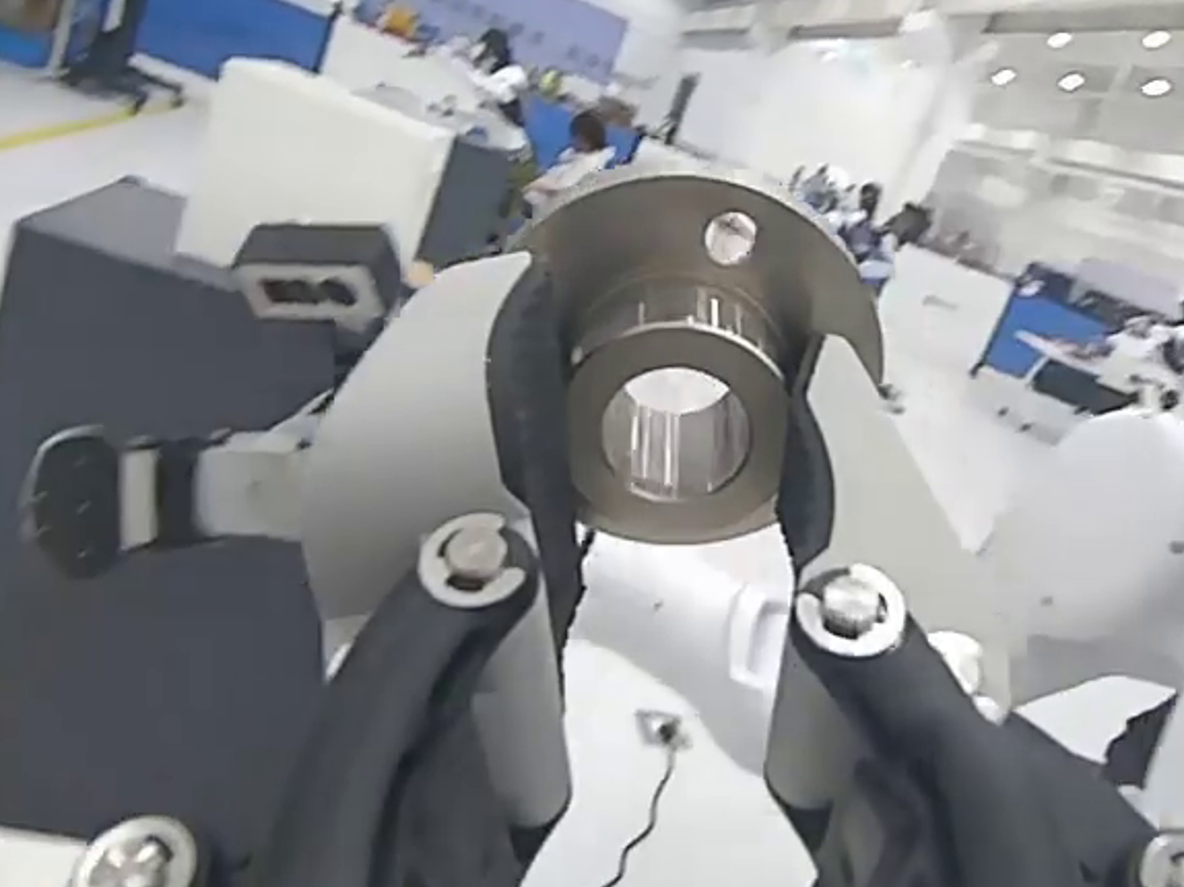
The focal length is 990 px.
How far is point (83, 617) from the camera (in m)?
1.198
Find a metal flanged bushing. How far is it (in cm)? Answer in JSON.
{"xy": [702, 293], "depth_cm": 13.1}
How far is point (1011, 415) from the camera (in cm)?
733.9
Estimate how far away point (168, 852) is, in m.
0.072
